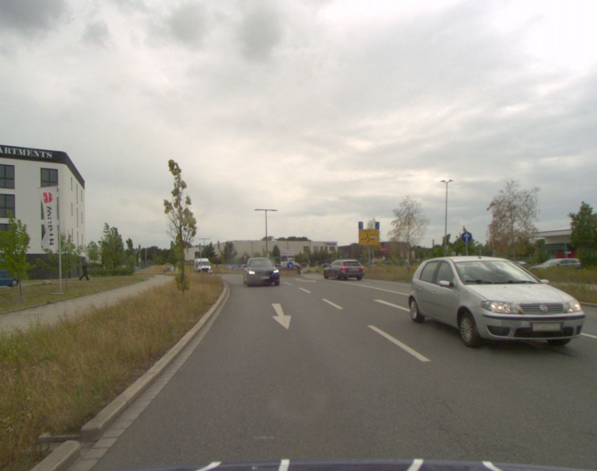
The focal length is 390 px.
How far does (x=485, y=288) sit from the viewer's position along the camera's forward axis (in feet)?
25.1

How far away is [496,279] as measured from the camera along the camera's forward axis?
7809 mm

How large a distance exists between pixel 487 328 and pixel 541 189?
990 inches

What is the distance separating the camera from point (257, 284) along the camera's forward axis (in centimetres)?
2522

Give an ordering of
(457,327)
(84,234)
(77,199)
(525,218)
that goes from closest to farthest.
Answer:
(457,327)
(525,218)
(77,199)
(84,234)

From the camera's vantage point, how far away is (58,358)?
248 inches

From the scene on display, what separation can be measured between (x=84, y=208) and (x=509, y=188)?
5506cm

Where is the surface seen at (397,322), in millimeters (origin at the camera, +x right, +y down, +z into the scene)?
(2409, 2166, 9645)

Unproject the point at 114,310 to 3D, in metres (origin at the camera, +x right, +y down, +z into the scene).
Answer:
(-5.32, 2.18, 11.02)

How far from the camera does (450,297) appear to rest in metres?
6.95

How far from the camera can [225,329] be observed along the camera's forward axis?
31.0ft

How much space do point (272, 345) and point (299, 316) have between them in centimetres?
356

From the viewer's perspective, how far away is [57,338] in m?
7.10

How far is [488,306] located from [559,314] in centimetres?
92

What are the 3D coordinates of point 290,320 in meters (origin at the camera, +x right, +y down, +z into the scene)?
(-0.23, 2.29, 10.36)

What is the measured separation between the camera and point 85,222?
2269 inches

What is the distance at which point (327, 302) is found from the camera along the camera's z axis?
14257 millimetres

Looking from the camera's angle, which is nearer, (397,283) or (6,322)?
(6,322)

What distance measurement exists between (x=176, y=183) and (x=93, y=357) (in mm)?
10507

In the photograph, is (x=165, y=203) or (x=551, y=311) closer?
(x=551, y=311)

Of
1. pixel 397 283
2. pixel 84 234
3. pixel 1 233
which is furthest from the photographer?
pixel 84 234

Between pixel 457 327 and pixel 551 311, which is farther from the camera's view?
pixel 457 327

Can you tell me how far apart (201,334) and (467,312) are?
556 cm
